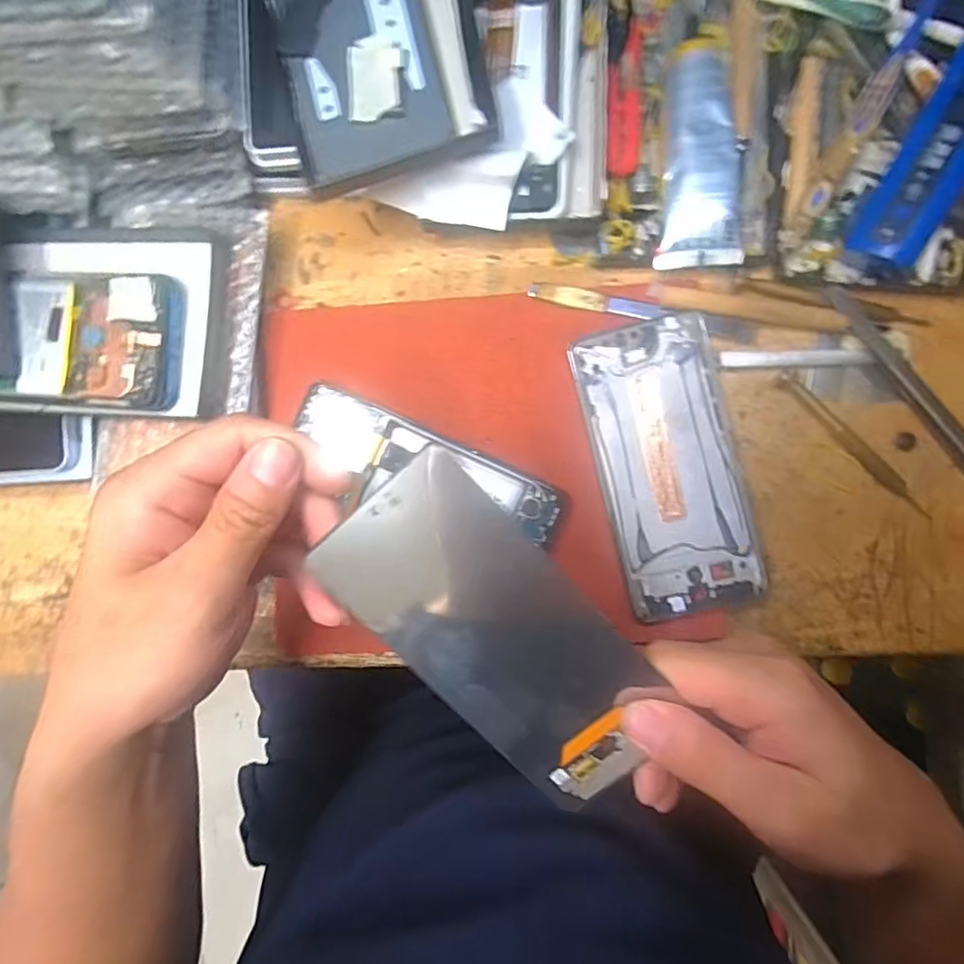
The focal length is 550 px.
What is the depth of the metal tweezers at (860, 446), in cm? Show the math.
Edges: (781, 372), (928, 518)
True size across the view ≈ 11.3 cm
Apparent size = sqrt((928 - 781)^2 + (518 - 372)^2) = 207 px
Depth = focal length * true size / apparent size = 550 * 11.3 / 207 = 30.0 cm
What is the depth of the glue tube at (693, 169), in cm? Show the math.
Edges: (699, 39), (699, 268)
True size across the view ≈ 12.3 cm
Apparent size = 268 - 39 = 229 px
Depth = focal length * true size / apparent size = 550 * 12.3 / 229 = 29.5 cm
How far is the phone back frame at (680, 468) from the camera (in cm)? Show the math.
Edges: (634, 323), (705, 611)
True size across the view ≈ 16.4 cm
Apparent size = sqrt((705 - 634)^2 + (611 - 323)^2) = 297 px
Depth = focal length * true size / apparent size = 550 * 16.4 / 297 = 30.4 cm
